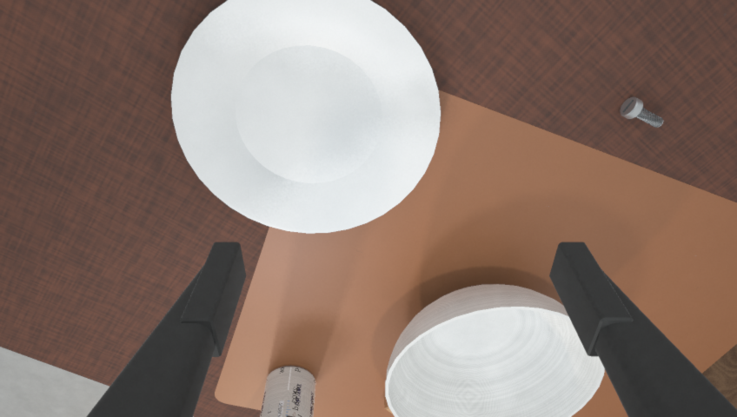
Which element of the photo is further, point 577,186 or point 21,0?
point 577,186

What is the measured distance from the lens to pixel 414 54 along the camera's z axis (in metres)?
0.308

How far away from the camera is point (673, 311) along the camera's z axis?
471mm

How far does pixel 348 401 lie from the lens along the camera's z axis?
1.757ft

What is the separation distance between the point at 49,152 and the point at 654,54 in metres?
0.447

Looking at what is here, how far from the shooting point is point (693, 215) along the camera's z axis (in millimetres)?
406

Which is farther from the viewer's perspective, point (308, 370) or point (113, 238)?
point (308, 370)

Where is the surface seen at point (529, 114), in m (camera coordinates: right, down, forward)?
(0.120, -0.070, 0.350)

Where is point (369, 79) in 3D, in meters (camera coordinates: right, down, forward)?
(0.001, -0.090, 0.327)

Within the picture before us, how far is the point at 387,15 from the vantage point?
0.293 m

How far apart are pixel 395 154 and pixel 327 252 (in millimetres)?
116

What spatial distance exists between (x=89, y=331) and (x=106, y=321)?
0.024m

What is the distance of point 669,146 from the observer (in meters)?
0.369

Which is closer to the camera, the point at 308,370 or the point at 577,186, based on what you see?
the point at 577,186

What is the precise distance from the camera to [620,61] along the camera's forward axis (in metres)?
0.330

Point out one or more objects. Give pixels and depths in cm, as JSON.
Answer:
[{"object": "plate", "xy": [306, 110], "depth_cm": 33.8}, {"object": "bowl", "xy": [491, 358], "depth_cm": 49.1}, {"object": "bolt", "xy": [640, 113], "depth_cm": 34.0}]

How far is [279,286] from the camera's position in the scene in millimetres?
435

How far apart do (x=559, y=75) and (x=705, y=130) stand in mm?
132
